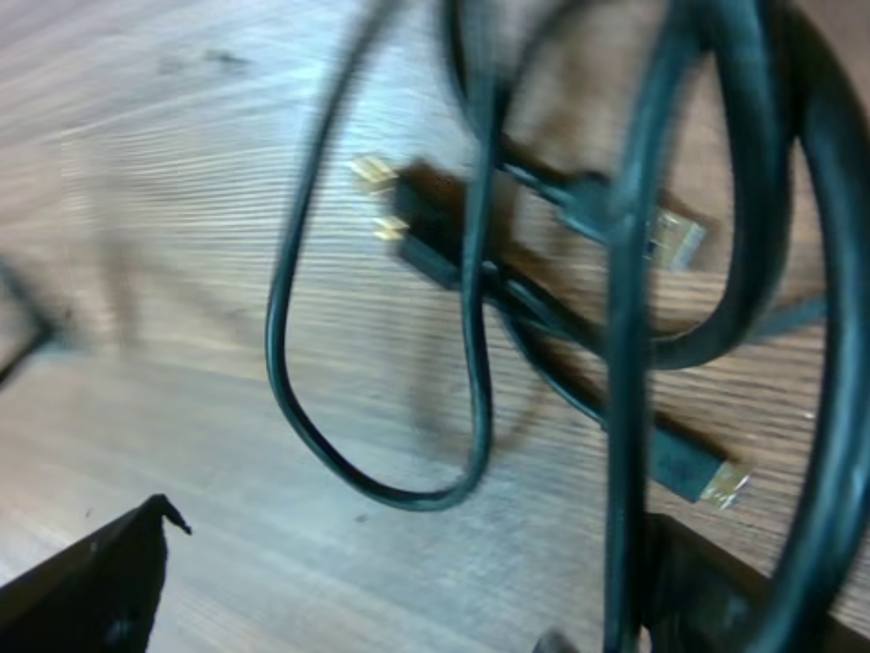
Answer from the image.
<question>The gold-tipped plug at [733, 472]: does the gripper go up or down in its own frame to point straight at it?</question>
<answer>In the gripper's own frame, pointing straight at the gold-tipped plug at [733, 472] requires the gripper to move down.</answer>
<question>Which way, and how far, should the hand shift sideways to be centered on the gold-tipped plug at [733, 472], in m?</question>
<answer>Relative to the jaws, the side-to-side position of the gold-tipped plug at [733, 472] is 0.08m right.</answer>
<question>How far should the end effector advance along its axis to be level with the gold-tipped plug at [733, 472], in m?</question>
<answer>Moving straight along its axis, the tool tip reaches the level of the gold-tipped plug at [733, 472] after 0.04m.</answer>
